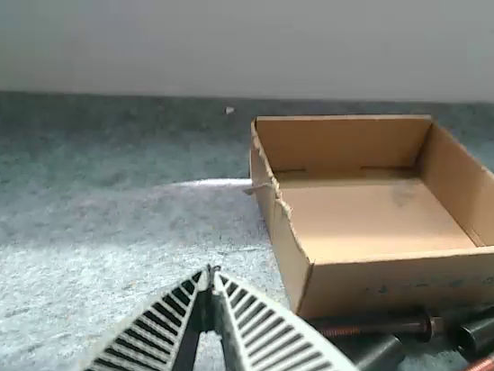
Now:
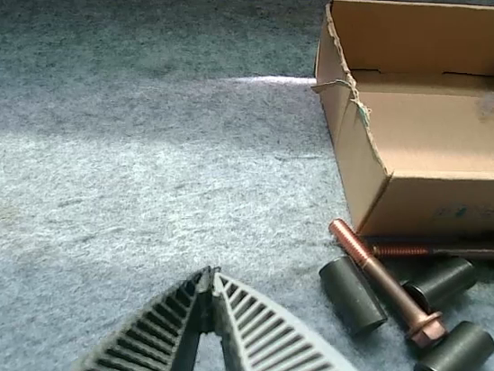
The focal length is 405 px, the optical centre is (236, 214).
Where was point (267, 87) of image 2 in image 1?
[209, 189]
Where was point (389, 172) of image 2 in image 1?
[311, 260]
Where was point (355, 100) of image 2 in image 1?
[279, 200]
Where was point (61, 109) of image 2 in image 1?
[13, 221]
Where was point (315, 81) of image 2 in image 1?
[251, 182]
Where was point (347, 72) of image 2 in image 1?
[272, 177]
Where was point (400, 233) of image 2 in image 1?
[334, 315]
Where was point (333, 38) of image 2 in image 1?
[258, 149]
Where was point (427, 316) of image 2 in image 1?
out of view
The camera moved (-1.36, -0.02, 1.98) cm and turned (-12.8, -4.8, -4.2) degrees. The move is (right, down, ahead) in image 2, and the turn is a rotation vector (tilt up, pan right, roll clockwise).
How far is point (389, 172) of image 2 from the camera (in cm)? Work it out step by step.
In image 1: (311, 260)
Lens distortion: small
Corrected for the turn = (311, 260) rotated by (12.8, 4.8, 4.2) degrees = (346, 176)
Shift in x = 346 - 389 = -43 px
Pixels from centre = 346 - 236 = 110 px
Depth = (focal length * move right - pixels from centre * move ahead) / shift = (405 * (-1.36) - 110 * 1.98) / (-43) = (-550.8 - 217.8) / (-43) = -768.6 / (-43) = 17.9 cm
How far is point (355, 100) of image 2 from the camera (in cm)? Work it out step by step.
In image 1: (279, 200)
Lens distortion: small
Corrected for the turn = (279, 200) rotated by (12.8, 4.8, 4.2) degrees = (320, 111)
Shift in x = 320 - 355 = -35 px
Pixels from centre = 320 - 236 = 84 px
Depth = (focal length * move right - pixels from centre * move ahead) / shift = (405 * (-1.36) - 84 * 1.98) / (-35) = (-550.8 - 166.32) / (-35) = -717.12 / (-35) = 20.5 cm
